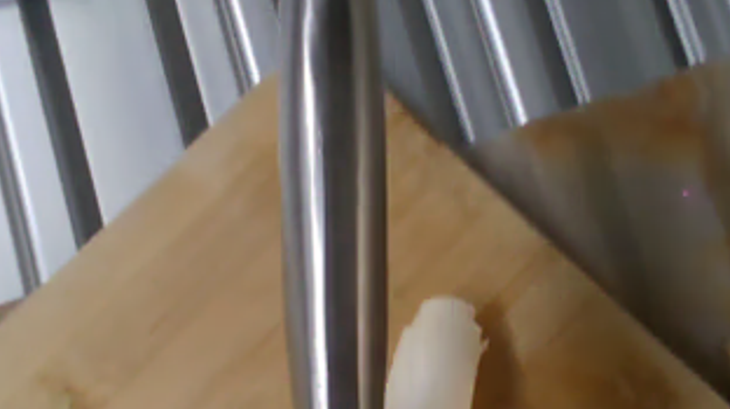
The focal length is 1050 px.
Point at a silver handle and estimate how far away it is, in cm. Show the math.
Location: (333, 148)
Edges: (284, 189), (384, 189)
Span in the image = 384 - 284 = 100 px
True span ~ 1.5 cm
Depth = focal length * true span / span in the image = 1050 * 1.5 / 100 = 15.8 cm
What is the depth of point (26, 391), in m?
0.301
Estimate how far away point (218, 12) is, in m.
0.346
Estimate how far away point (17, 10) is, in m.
0.345
